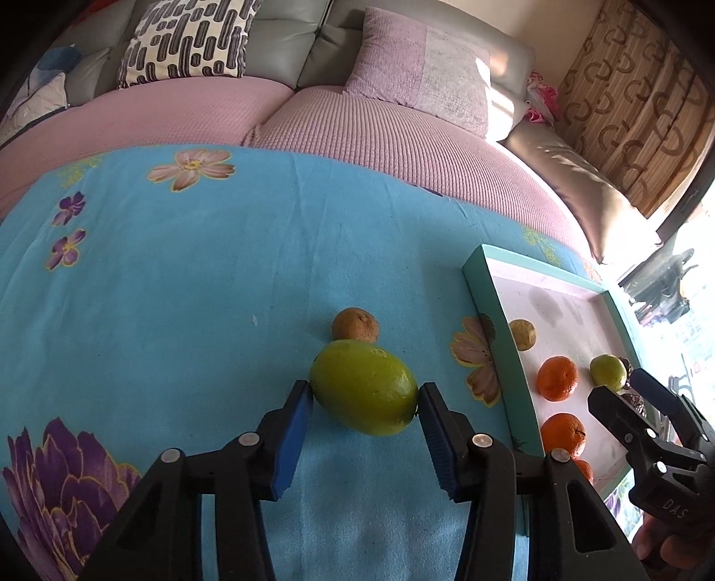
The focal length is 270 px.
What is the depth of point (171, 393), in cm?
10.8
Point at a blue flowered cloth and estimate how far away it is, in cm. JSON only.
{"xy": [178, 291], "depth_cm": 13.6}
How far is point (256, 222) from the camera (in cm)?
18.2
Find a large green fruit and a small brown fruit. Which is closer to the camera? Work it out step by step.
Large green fruit: at (364, 386), depth ≈ 10.2 cm
Small brown fruit: at (355, 323), depth ≈ 14.3 cm
Comparison: 10.2 < 14.3
Closer to the camera: large green fruit
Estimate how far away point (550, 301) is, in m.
0.252
